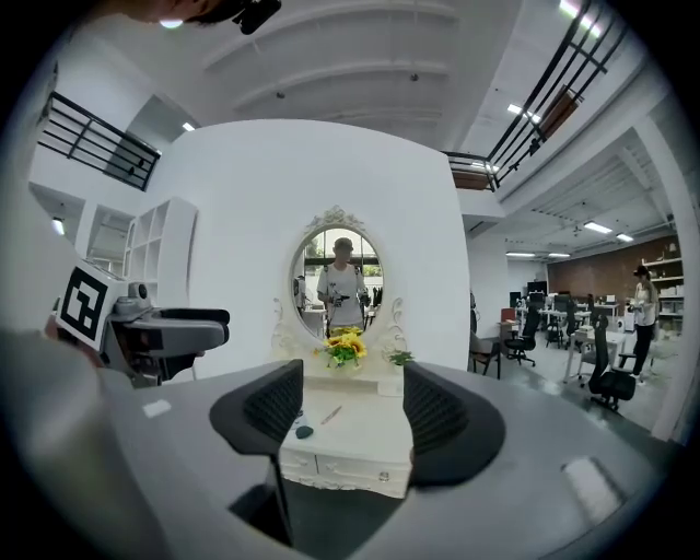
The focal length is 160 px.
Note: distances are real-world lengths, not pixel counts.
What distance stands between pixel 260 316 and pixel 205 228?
2.675 ft

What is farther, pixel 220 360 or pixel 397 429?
pixel 220 360

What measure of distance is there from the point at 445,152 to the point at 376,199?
2.93 metres

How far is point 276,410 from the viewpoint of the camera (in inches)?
2.56

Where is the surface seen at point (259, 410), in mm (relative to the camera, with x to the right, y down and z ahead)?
(-39, 57, 55)

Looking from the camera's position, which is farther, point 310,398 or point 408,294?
point 408,294

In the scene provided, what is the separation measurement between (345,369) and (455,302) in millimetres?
603

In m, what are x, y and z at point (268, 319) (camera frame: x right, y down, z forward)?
(-0.412, 0.207, 0.771)

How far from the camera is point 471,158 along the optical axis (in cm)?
229.2

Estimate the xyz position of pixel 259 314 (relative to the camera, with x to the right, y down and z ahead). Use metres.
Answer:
(-0.464, 0.182, 0.776)

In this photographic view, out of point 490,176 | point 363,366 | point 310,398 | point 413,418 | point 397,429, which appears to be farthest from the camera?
point 490,176

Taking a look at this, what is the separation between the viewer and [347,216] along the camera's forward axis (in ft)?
2.48

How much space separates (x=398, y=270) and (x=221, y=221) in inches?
44.56

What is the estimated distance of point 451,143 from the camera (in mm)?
3260

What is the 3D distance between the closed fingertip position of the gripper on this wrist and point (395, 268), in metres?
0.68

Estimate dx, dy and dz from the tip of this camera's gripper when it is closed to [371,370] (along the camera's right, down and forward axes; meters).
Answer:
(0.099, 0.347, 0.560)

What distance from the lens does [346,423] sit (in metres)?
0.44

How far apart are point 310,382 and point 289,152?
51.41 inches

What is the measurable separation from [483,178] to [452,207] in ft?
9.46

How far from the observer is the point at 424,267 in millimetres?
748

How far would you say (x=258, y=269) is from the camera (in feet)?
2.61

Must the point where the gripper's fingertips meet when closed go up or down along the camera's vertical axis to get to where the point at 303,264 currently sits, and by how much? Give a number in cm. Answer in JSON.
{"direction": "up", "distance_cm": 12.6}

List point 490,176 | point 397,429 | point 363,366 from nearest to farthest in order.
1. point 397,429
2. point 363,366
3. point 490,176

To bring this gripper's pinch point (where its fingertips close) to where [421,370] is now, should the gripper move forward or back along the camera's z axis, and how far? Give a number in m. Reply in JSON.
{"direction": "back", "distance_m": 0.032}

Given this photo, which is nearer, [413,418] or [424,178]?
[413,418]

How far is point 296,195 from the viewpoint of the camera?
0.82m

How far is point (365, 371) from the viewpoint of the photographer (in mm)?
656
